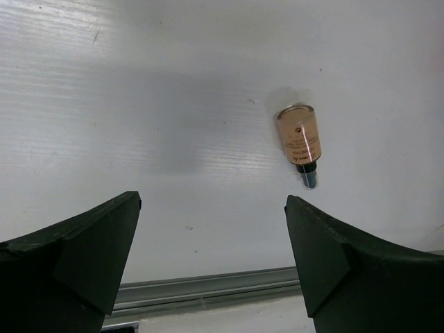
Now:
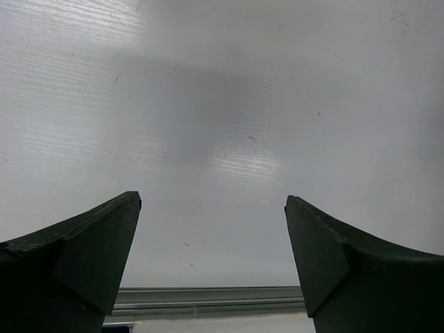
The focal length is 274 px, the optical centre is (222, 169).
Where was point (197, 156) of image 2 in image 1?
[192, 125]
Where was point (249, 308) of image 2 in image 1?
[260, 294]
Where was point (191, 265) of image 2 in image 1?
[196, 252]
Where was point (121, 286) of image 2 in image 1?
[122, 283]
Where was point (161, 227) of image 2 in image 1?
[160, 211]
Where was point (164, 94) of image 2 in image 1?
[150, 53]
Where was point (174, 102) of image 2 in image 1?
[162, 62]
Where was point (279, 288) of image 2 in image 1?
[290, 269]
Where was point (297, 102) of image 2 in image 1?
[297, 56]
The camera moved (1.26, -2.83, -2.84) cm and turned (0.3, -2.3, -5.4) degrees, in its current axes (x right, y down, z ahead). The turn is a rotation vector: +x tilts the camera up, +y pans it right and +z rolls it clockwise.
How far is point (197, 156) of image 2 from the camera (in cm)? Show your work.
Same point in image 1: (192, 125)
Lens distortion: small
Corrected for the turn = (192, 125) rotated by (-0.3, 2.3, 5.4) degrees = (207, 125)
Disparity in y = 125 − 156 = -31 px
Pixels from centre = 125 − 169 = -44 px
Depth = (focal length × move down − pixels from centre × move ahead) ÷ disparity = (274 × (-2.83) − (-44) × (-2.84)) ÷ (-31) = (-775.42 − 124.96) ÷ (-31) = -900.38 ÷ (-31) = 29.0 cm
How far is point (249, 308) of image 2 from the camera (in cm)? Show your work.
Same point in image 1: (260, 294)
Lens distortion: small
Corrected for the turn = (260, 294) rotated by (-0.3, 2.3, 5.4) degrees = (259, 300)
Disparity in x = 259 − 249 = 10 px
Pixels from centre = 259 − 222 = 37 px
Depth = (focal length × move right − pixels from centre × move ahead) ÷ disparity = (274 × 1.26 − 37 × (-2.84)) ÷ 10 = (345.24 − (-105.08)) ÷ 10 = 450.32 ÷ 10 = 45.0 cm
